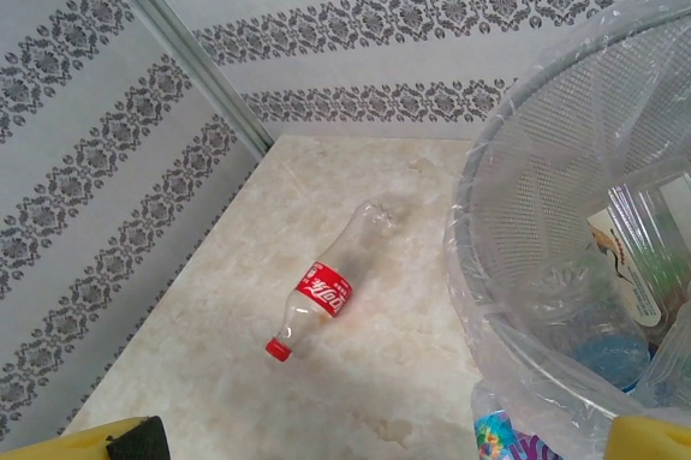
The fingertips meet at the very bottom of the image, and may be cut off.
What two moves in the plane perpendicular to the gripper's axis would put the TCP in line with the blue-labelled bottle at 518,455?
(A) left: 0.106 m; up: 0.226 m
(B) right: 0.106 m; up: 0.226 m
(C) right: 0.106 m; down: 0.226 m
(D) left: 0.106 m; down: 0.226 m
C

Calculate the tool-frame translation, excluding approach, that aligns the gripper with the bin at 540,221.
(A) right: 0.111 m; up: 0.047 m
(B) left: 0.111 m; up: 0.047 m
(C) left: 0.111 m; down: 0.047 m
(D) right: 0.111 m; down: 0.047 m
D

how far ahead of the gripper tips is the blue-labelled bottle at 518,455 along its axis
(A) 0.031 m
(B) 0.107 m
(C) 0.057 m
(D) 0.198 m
D

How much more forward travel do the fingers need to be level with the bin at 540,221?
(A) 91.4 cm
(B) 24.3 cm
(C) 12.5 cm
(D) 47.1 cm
B

